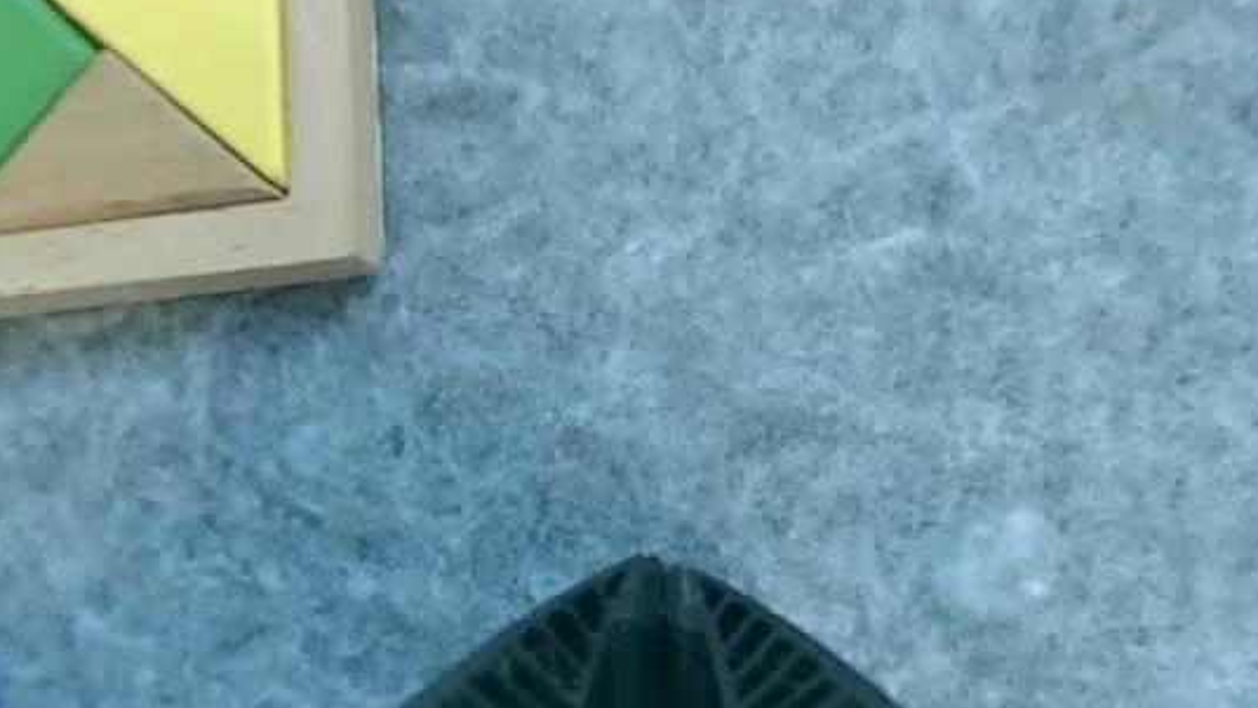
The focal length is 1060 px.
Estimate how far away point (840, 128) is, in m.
0.144
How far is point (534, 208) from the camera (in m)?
0.147
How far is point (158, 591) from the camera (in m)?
0.144
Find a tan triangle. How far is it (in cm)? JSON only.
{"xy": [118, 154], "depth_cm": 14.5}
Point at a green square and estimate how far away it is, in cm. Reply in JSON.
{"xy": [17, 52], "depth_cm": 14.7}
